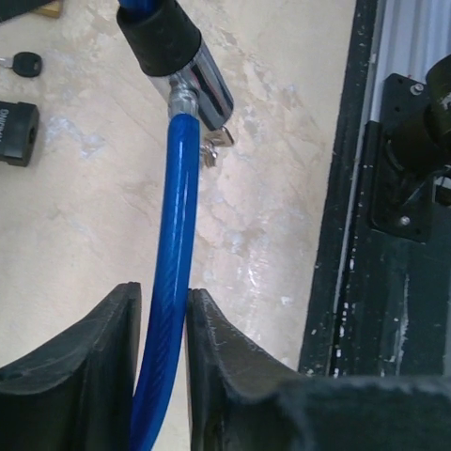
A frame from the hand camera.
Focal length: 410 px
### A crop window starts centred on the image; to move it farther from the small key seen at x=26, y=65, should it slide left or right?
right

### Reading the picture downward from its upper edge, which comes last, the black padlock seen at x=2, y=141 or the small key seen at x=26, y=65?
the black padlock

